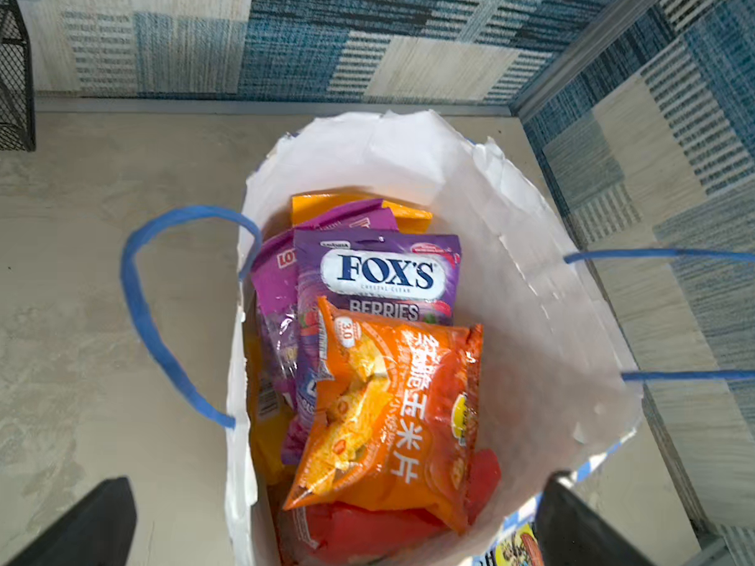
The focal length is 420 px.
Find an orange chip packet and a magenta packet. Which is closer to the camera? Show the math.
Orange chip packet: pixel (390, 444), depth ≈ 26.4 cm
Magenta packet: pixel (274, 268), depth ≈ 32.6 cm
Comparison: 26.4 < 32.6
Closer to the camera: orange chip packet
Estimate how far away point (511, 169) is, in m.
0.294
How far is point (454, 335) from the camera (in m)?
0.289
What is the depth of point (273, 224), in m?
0.351
